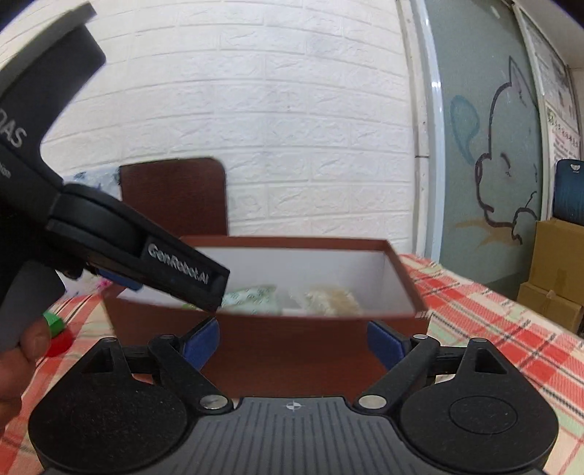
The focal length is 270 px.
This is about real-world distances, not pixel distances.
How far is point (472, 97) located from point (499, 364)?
935 millimetres

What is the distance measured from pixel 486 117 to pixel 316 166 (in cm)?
67.5

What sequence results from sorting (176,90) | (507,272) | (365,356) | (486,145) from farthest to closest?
(507,272), (486,145), (176,90), (365,356)

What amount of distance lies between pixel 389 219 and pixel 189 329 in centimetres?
58.1

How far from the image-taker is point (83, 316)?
0.338 m

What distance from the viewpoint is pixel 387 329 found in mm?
112

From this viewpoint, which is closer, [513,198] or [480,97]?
[480,97]

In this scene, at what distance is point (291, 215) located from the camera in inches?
22.43

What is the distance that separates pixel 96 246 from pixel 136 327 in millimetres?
175

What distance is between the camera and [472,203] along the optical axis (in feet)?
2.345

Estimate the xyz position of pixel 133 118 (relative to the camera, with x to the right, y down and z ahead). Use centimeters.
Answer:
(-32.0, -27.4, 41.2)

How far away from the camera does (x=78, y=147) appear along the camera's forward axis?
38.3 centimetres

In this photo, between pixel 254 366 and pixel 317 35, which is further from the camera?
pixel 317 35

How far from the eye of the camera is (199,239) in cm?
36.1

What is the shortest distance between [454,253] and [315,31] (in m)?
0.727

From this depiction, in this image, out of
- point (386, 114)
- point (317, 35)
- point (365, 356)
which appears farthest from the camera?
point (386, 114)

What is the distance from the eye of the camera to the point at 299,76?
492mm

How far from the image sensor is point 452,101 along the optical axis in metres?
0.600

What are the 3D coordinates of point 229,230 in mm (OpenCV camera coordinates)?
(-129, -52, 514)

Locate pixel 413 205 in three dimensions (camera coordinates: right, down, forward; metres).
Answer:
(0.315, -0.138, 0.665)

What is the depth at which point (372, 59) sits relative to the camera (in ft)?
1.726

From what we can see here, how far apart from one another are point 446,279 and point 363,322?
36.0cm

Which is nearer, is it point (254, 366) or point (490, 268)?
point (254, 366)
